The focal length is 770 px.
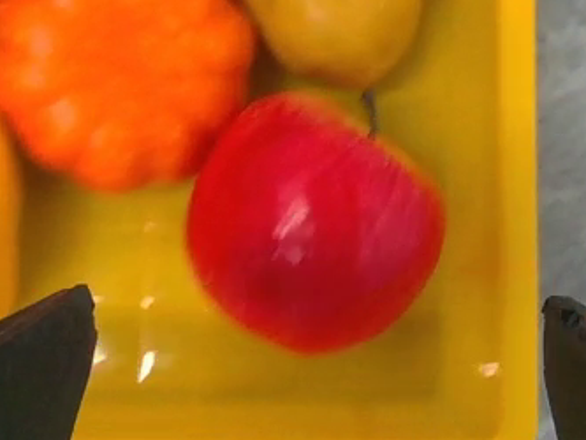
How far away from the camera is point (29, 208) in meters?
0.277

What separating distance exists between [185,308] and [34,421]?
0.500ft

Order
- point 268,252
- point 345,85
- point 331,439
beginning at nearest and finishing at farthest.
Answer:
point 268,252 < point 331,439 < point 345,85

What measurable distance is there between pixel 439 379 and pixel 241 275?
0.100 m

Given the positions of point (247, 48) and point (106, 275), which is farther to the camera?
point (106, 275)

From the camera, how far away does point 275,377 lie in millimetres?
275

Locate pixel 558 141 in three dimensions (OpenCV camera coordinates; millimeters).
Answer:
(105, -31, 294)

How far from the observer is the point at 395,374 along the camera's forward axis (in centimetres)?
27.6

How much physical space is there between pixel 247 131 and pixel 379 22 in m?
0.059

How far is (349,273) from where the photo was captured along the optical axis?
20.9cm

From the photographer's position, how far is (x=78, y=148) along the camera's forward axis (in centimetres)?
22.7

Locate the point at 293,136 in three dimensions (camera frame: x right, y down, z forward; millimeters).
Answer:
(0, -23, 214)

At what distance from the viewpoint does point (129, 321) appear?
0.276 m

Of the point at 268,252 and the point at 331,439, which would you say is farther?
the point at 331,439

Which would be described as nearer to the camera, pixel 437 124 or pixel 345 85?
pixel 345 85

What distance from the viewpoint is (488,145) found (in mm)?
240

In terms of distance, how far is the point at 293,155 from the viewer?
21.1 centimetres

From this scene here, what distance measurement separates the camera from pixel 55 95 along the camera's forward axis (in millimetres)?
223

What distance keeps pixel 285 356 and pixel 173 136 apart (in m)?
0.092

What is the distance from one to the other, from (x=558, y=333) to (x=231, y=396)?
163 millimetres

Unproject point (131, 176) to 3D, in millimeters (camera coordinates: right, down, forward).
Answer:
(-49, -13, 235)

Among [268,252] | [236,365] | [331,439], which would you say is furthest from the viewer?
[236,365]

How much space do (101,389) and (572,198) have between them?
190 millimetres
